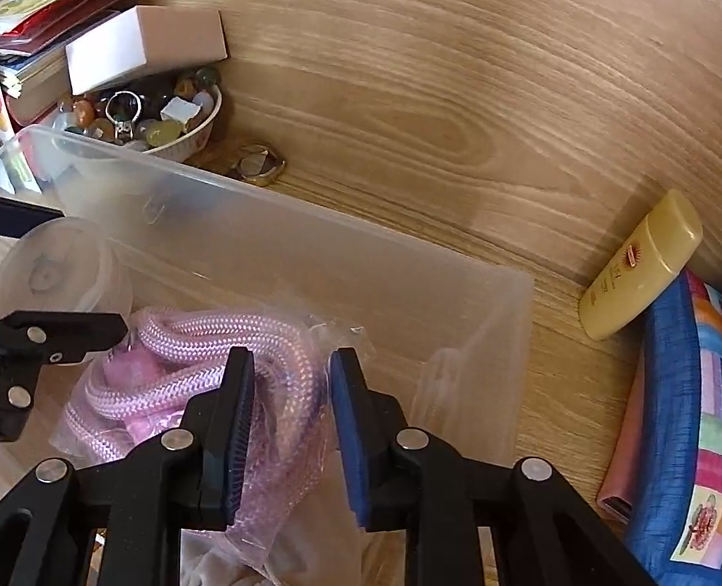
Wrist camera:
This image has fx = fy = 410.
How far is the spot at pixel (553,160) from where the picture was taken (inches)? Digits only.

8.4

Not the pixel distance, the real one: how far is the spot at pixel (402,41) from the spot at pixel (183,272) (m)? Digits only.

0.175

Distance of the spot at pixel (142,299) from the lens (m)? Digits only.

0.196

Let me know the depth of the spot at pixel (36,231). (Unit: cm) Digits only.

15.0

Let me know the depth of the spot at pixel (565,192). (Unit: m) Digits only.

0.226

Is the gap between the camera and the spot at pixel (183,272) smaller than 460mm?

yes

